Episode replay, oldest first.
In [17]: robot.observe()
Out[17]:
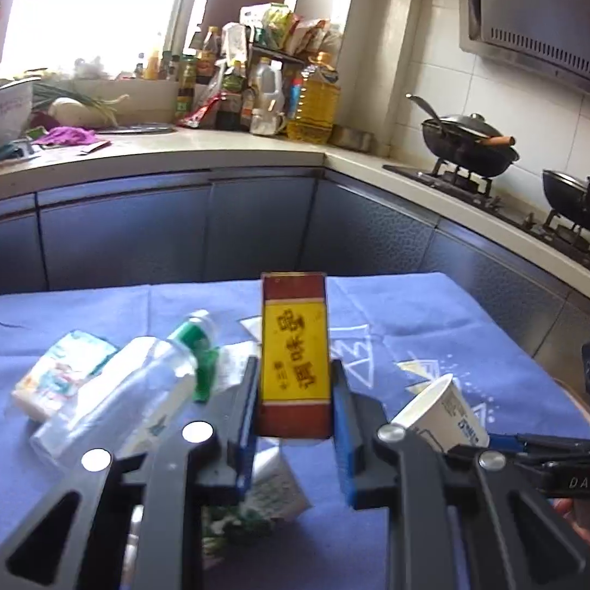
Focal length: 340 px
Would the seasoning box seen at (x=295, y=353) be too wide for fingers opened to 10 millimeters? yes
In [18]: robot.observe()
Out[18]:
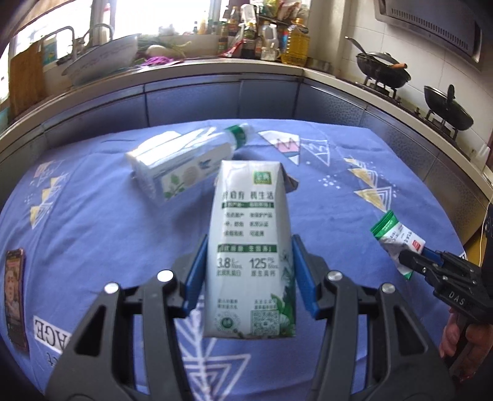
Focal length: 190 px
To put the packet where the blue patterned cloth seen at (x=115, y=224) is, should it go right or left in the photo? left
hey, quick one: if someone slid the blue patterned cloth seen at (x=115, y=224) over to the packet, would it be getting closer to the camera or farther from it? closer
